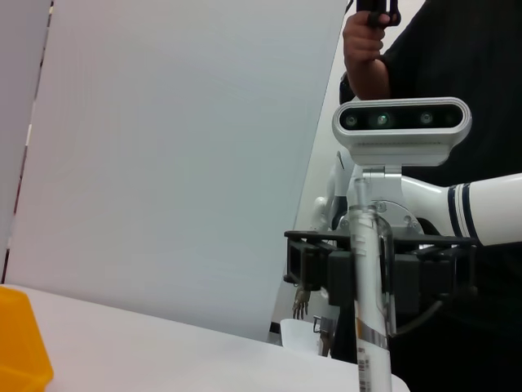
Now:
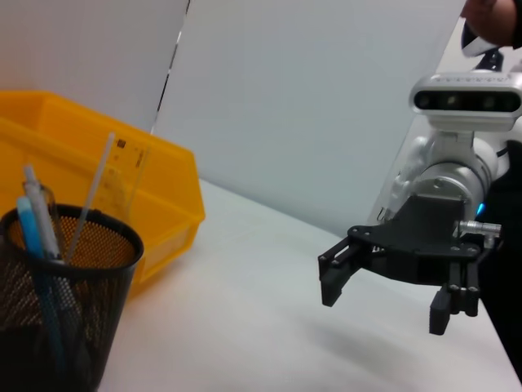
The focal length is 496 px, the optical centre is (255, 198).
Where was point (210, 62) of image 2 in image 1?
[69, 162]
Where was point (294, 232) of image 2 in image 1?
[192, 345]
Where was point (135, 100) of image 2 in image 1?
out of view
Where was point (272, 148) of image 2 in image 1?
[155, 248]
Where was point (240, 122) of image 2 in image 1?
[114, 225]
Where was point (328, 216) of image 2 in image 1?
[230, 314]
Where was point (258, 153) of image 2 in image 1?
[141, 255]
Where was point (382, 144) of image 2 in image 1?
[275, 227]
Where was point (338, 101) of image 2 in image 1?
[220, 187]
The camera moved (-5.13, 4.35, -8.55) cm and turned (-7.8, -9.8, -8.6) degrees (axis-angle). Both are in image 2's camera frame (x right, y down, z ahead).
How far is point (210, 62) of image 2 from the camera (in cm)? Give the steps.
In image 1: (69, 162)
Lens distortion: small
Corrected for the turn = (69, 162) rotated by (7.8, 9.8, 8.6) degrees = (170, 76)
Disparity in x = 170 - 210 = -40 px
Pixels from centre = 170 - 255 = -85 px
Depth = (focal length × move right - pixels from centre × move ahead) / disparity = (496 × (-5.13) - (-85) × (-8.55)) / (-40) = (-2544.48 - 726.75) / (-40) = -3271.23 / (-40) = 81.8 cm
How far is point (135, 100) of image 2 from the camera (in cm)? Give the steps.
In image 1: out of view, so can't triangulate
Estimated depth ≈ 78.1 cm
